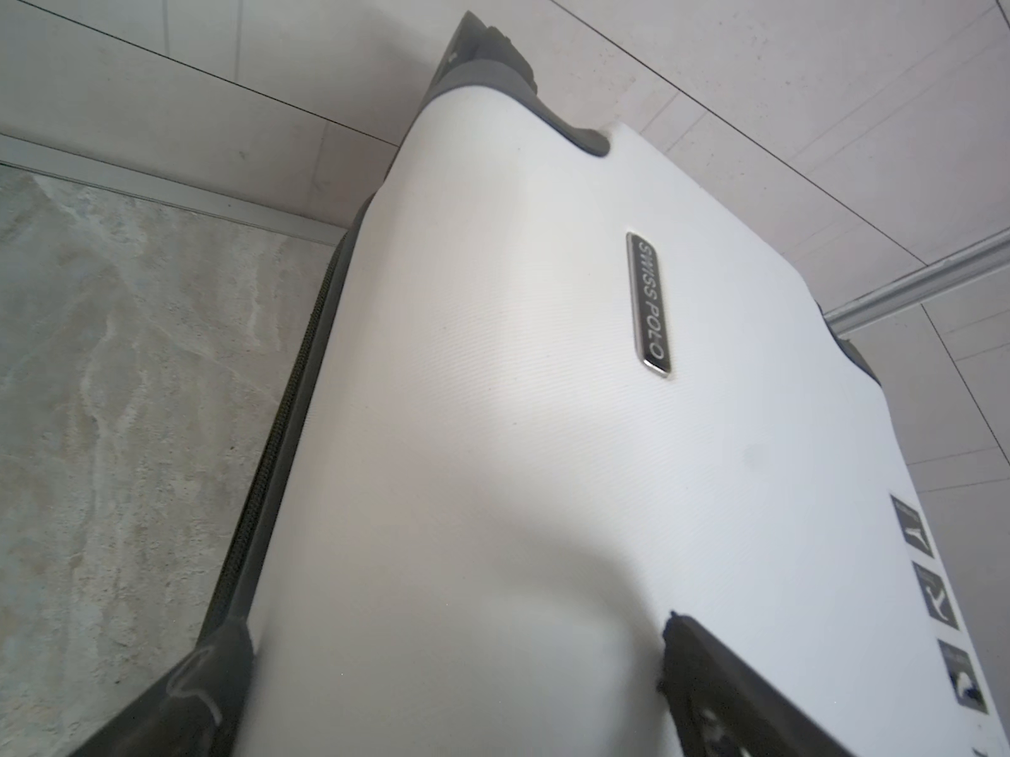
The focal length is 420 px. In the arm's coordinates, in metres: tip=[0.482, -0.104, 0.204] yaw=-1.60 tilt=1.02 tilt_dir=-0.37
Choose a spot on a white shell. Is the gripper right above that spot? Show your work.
White shell: at (521, 426)
Going straight down, the gripper lands at: (449, 645)
Error right in the picture: about 0.009 m
Error up in the picture: about 0.043 m
Picture right, in the arm's axes = (cos(yaw), sin(yaw)) = (cos(-1.60), sin(-1.60)) = (-0.029, -1.000)
Picture up, in the arm's axes = (-sin(yaw), cos(yaw)) = (1.000, -0.029)
Move = error right * picture right + error up * picture up = 0.009 * (-0.029, -1.000) + 0.043 * (1.000, -0.029) = (0.043, -0.010) m
Target = tip + move = (0.482, -0.104) + (0.043, -0.010) = (0.525, -0.114) m
Length of the move = sqrt(0.043^2 + (-0.010)^2) = 0.044 m
Lined up (within 0.02 m)? 0.044 >= 0.02, so no
